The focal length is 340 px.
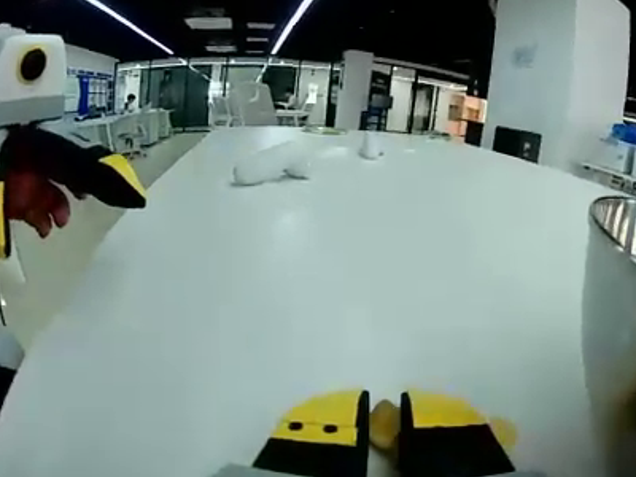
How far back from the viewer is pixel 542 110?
2.241m

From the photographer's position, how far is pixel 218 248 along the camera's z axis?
260mm

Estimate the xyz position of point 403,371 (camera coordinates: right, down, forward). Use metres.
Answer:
(0.037, 0.061, 0.140)

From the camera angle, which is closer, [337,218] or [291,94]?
[337,218]

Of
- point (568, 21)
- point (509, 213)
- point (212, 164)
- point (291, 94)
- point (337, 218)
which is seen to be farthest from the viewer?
point (291, 94)

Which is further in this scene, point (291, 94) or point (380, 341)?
point (291, 94)

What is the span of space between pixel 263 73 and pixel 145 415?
6.968 m

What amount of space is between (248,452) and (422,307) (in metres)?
0.130

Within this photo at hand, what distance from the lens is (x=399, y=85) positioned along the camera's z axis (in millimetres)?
5575

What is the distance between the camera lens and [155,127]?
20.421 ft

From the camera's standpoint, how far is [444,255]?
0.260 m

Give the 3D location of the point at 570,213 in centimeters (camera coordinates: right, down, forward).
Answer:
(38.7, -3.8, 41.3)

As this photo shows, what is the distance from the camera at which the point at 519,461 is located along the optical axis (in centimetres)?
8.6

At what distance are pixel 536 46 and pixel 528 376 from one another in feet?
10.632

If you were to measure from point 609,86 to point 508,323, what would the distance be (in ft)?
11.230

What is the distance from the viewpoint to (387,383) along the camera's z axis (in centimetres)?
13.4

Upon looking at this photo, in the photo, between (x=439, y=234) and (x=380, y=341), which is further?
(x=439, y=234)

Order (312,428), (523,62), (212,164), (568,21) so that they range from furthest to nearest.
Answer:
(523,62) > (568,21) > (212,164) > (312,428)

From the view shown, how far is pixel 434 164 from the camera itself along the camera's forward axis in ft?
2.419

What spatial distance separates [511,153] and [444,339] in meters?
2.821

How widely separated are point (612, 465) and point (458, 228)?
277 millimetres

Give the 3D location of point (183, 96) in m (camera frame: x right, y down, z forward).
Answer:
(-2.961, -2.910, 6.248)

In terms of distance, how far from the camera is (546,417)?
0.103 meters
